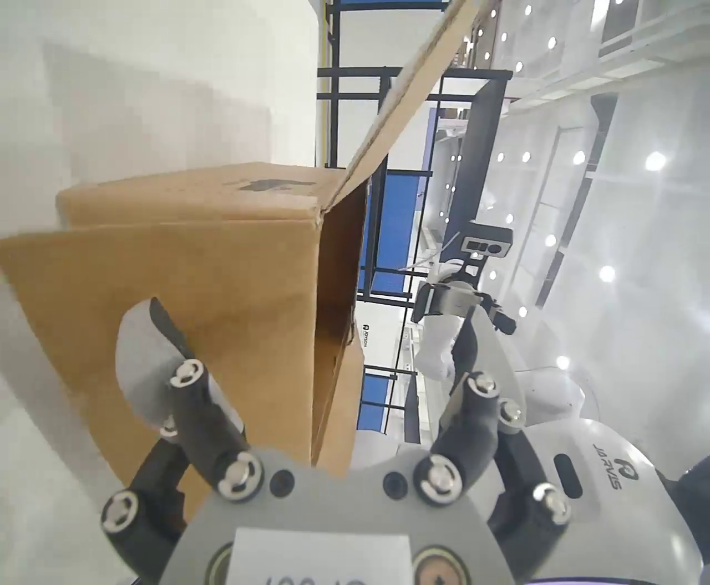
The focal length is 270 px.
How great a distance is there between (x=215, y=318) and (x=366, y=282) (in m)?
0.993

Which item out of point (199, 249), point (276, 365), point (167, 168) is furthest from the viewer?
point (167, 168)

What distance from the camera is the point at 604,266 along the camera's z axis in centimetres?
416.3

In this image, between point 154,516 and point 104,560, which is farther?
point 104,560

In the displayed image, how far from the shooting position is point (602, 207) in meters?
4.257

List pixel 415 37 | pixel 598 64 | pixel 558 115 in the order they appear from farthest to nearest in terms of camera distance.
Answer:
pixel 558 115
pixel 598 64
pixel 415 37

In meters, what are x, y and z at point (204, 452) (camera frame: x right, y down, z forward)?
(-0.034, 0.039, 0.065)

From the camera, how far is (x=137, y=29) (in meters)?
0.163

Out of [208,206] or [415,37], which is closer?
[208,206]

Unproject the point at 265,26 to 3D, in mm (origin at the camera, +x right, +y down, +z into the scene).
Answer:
(-95, -352, 321)

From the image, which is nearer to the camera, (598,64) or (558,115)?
(598,64)

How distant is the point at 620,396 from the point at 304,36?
18.491 feet

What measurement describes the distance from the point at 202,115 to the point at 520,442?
12.82 inches

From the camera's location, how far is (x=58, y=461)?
0.132 metres

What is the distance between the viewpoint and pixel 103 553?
15.2cm

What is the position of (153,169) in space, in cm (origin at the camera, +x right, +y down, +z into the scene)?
(-14.1, -9.7, 19.4)

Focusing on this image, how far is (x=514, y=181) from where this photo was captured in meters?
5.761

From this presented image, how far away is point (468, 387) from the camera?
77 mm

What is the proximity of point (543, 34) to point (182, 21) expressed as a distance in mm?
6719

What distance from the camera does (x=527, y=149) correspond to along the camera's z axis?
211.96 inches

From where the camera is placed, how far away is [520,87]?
4.515 meters

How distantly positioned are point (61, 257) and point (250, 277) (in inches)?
3.21

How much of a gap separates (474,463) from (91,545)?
0.777ft
